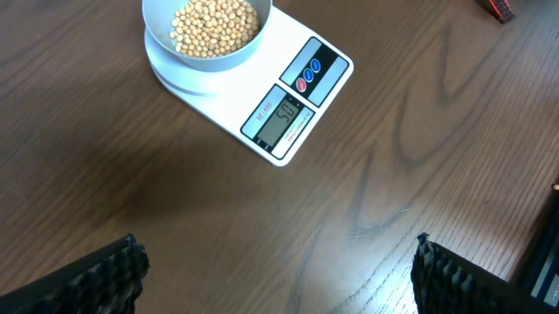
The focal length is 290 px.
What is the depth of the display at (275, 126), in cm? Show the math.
Actual size ≈ 5.1 cm
Endpoints: (264, 141), (292, 104)
Apparent size = √((292 - 264)² + (141 - 104)²) = 46 px
Distance from the camera = focal length · actual size / apparent size = 290 · 5.1 / 46 = 32.2 cm
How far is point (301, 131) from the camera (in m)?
0.307
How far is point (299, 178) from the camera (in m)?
0.312
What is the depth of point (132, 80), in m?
0.329
